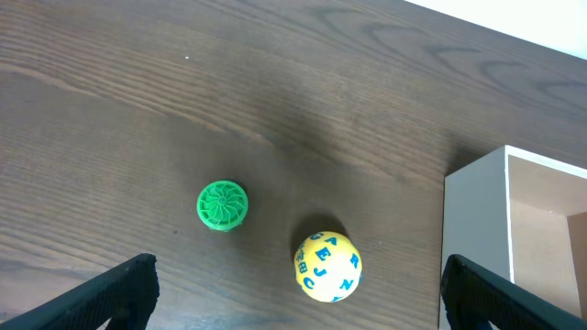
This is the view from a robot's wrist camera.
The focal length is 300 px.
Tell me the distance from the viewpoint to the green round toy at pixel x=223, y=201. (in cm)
30.8 centimeters.
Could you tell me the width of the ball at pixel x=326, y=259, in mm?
Best guess: 61 millimeters.
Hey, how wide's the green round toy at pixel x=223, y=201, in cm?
I'd put it at 5.1 centimeters.
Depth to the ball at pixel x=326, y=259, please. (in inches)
Depth: 10.5 inches.
